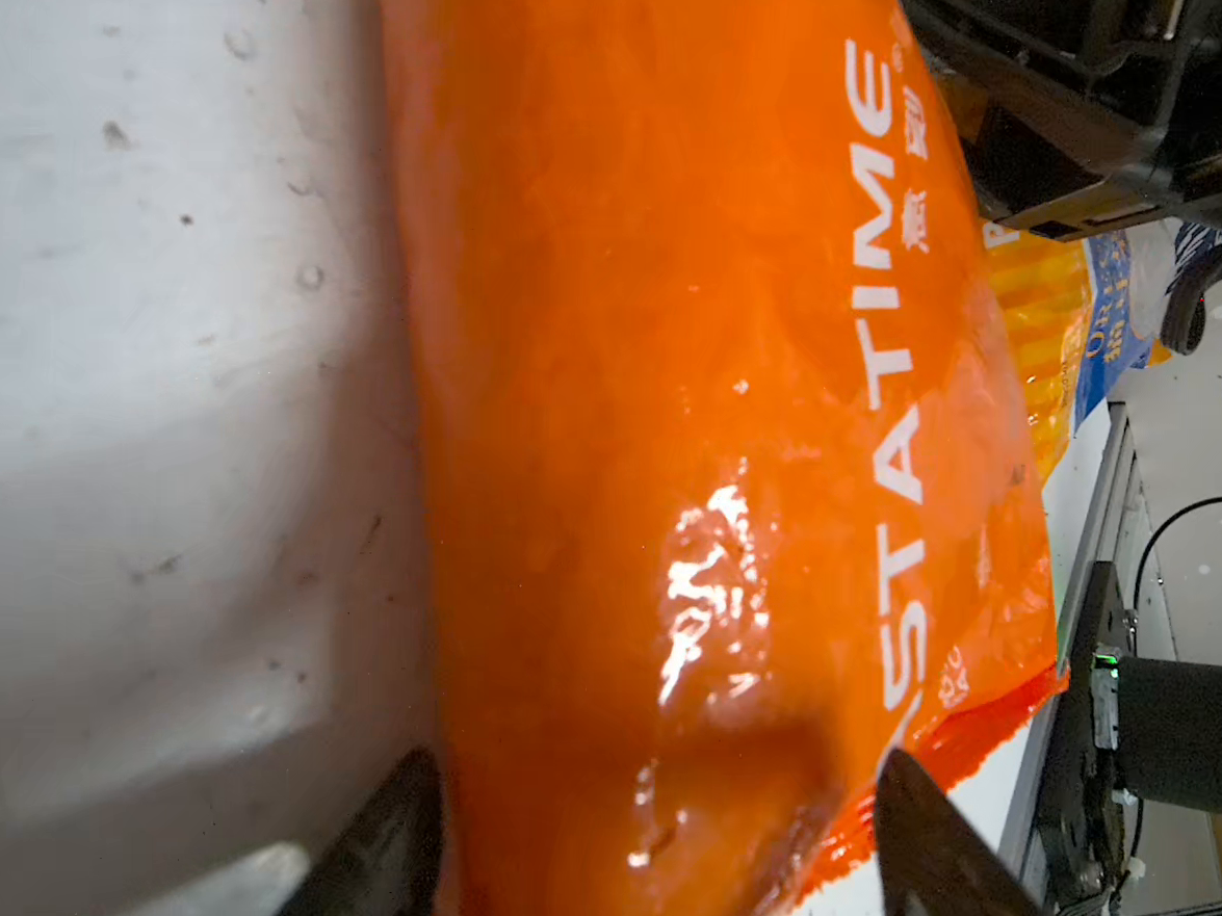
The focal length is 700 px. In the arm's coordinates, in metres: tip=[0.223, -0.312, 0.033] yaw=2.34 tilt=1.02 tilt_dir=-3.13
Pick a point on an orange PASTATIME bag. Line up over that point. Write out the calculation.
Orange PASTATIME bag: pixel (734, 516)
Spot straight below the gripper: (645, 787)
Gap right in the picture ≈ -0.005 m (as if seen from straight overhead; perspective puts the point's pixel right of the landing spot)
Gap up in the picture ≈ 0.033 m
Picture right, in the arm's axes = (cos(yaw), sin(yaw)) = (cos(2.34), sin(2.34)) = (-0.696, 0.718)
Picture up, in the arm's axes = (-sin(yaw), cos(yaw)) = (-0.718, -0.696)
Move = gap right * picture right + gap up * picture up = -0.005 * (-0.696, 0.718) + 0.033 * (-0.718, -0.696) = (-0.020, -0.027) m
Goal = tip + move = (0.223, -0.312) + (-0.020, -0.027) = (0.203, -0.339) m
Length of the move = sqrt((-0.020)^2 + (-0.027)^2) = 0.034 m
Lined up before the move (within 0.02 m)? 0.034 >= 0.02, so no
